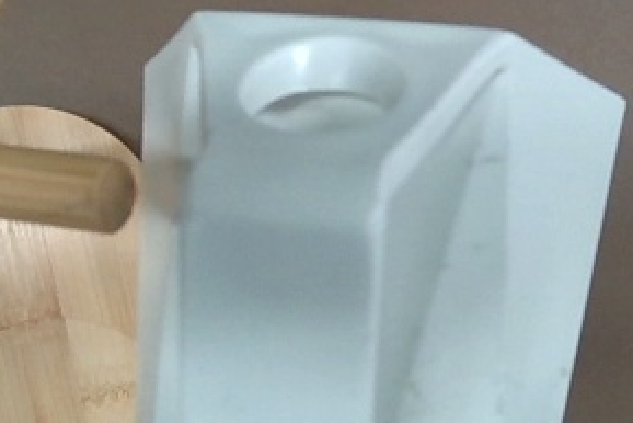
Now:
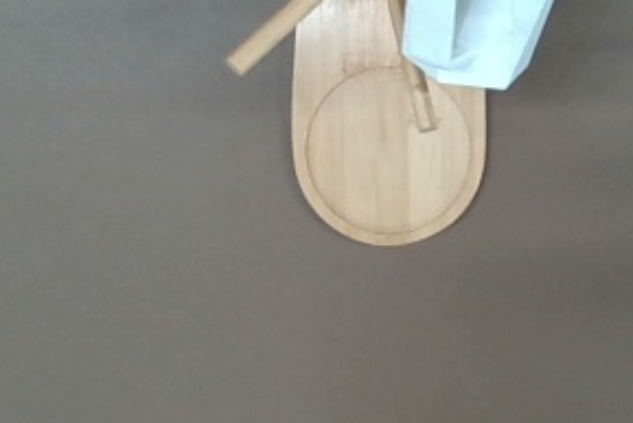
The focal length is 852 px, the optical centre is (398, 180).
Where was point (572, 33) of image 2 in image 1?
hidden
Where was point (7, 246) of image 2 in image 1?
out of view
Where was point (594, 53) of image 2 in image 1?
hidden
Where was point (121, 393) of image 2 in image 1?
out of view
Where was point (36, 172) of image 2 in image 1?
out of view
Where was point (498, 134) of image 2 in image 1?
hidden
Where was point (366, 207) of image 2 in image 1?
out of view
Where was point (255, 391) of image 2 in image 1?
out of view
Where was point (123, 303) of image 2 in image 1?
out of view
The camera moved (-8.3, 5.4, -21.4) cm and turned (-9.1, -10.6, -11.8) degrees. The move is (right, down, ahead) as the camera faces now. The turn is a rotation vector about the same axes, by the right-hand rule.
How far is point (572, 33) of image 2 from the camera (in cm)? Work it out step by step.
Match in image 1: hidden, so can't triangulate
Estimated depth ~ 60.6 cm
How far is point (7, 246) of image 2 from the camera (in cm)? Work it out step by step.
Match in image 1: out of view, so can't triangulate
Estimated depth ~ 62.7 cm
